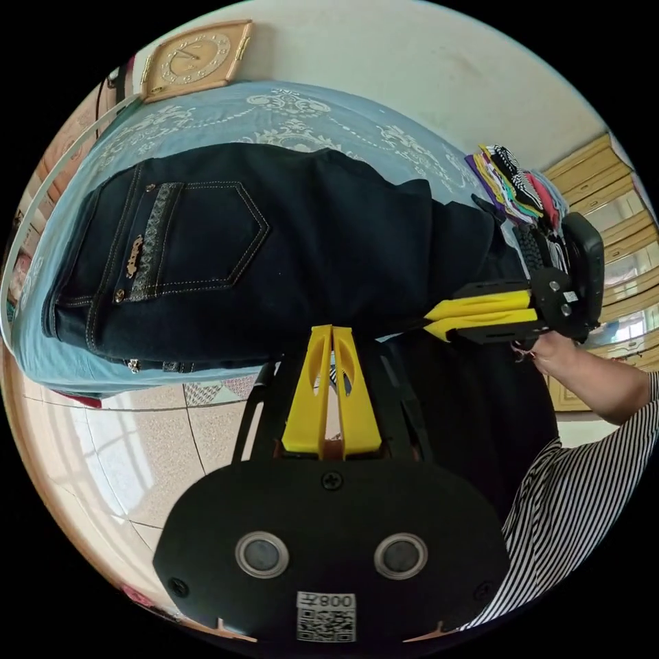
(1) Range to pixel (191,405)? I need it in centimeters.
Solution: around 54.0 cm
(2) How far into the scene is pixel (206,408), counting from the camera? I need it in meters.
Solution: around 0.554 m
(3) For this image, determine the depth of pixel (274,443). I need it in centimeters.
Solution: around 6.1 cm
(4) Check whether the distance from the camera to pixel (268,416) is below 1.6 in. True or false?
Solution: false
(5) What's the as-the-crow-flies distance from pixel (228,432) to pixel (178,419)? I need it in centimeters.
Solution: around 19.7 cm
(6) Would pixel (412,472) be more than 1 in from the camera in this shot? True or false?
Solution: true
